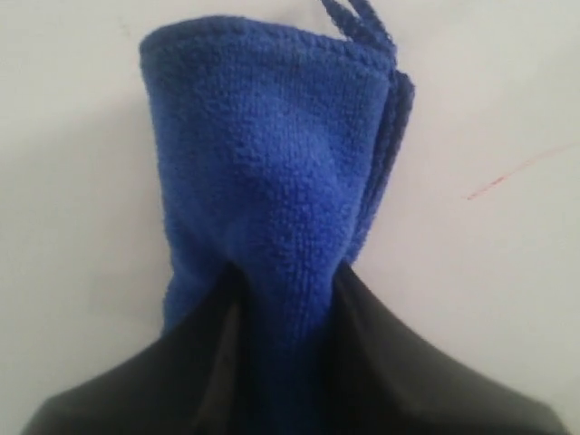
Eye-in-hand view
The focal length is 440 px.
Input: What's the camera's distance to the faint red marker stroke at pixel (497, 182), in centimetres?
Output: 15.2cm from the camera.
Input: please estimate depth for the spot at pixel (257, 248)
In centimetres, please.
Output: Somewhere near 10.0cm.
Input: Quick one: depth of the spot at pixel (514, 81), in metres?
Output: The depth is 0.151m.
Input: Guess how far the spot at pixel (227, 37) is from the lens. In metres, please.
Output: I'd estimate 0.093m.
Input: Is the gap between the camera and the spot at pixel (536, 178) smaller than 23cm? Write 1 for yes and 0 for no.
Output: 1
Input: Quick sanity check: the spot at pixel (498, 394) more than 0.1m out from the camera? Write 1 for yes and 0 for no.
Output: 0
